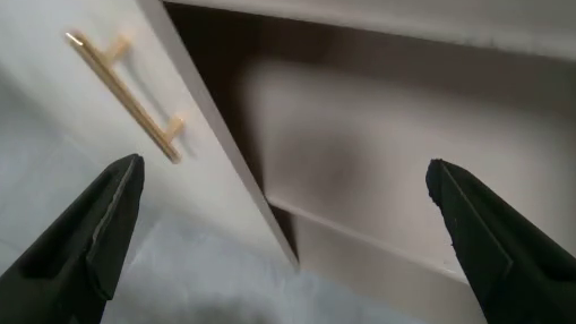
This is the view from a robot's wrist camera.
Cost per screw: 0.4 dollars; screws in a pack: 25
1. Straight-line distance, the inner shelf at pixel <387, 133> to the surface at <403, 227>? (Unit: cm) A rough figure will do. Tell me briefly.
roughly 13 centimetres
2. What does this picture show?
It shows a view between two dark gripper fingers of a pale, empty cabinet with its door open.
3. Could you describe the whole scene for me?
A light-colored cabinet stands open, seen at a tilt, with a gold bar handle on its door and nothing visible inside. The floor beneath it is a mottled grey. Two dark gripper fingers reach in from the left and right edges of the photo.
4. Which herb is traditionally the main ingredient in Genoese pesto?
Basil
5. Can you tell how far the surface at <525, 33> is from the camera? (Unit: cm) A rough figure will do. Tell me briefly.
The surface at <525, 33> sits about 12 centimetres away.
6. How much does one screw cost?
Each screw costs 0.4 dollars.
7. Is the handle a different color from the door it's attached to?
Yes, the handle is gold while the door is whitish.
8. please estimate depth for the inner shelf at pixel <387, 133>
(Unit: cm) A rough figure will do. Tell me briefly.
Around 48 centimetres.
